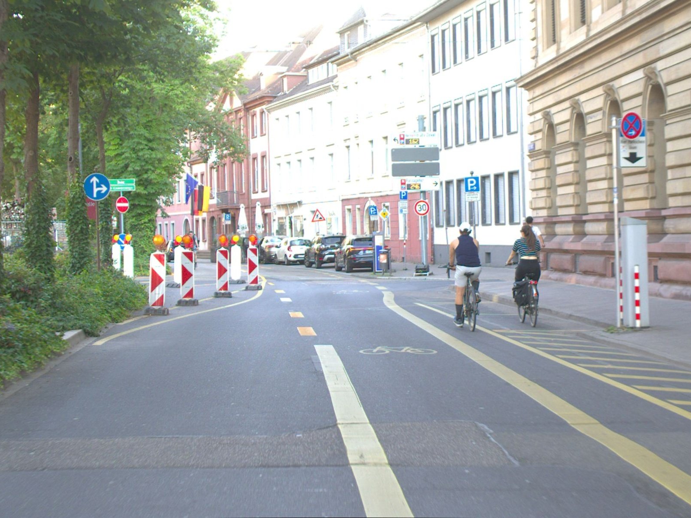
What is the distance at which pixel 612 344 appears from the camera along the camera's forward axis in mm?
20206

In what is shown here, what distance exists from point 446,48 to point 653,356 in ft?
166

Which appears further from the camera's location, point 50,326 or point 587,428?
point 50,326

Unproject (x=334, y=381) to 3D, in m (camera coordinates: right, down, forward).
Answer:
(-0.11, 1.23, 14.92)

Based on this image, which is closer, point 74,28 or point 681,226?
point 74,28

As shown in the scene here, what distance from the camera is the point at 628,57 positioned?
32.7 m

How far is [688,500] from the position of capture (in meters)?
8.54

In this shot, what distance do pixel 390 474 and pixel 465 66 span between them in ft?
186

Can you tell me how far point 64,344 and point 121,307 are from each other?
7.45 m

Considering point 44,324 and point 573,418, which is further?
point 44,324

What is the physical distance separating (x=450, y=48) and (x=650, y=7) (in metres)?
36.9

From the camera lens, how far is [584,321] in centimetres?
2557

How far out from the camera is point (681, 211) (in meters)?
28.7

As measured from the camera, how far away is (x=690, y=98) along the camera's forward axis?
28.0 m

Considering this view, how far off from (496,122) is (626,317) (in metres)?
36.4

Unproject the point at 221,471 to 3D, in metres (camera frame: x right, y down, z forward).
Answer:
(-0.80, 1.36, 9.53)

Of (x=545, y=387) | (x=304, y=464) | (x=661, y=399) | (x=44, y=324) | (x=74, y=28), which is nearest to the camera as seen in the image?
(x=304, y=464)

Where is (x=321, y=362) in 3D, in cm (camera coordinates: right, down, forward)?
(-28, 119, 1708)

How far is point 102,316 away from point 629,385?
10321 millimetres

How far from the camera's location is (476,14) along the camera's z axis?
62.8 metres

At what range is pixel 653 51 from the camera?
3064 centimetres

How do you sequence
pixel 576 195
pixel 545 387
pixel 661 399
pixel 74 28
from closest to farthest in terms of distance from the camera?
pixel 661 399 → pixel 545 387 → pixel 74 28 → pixel 576 195

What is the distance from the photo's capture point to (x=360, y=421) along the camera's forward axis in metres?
11.7
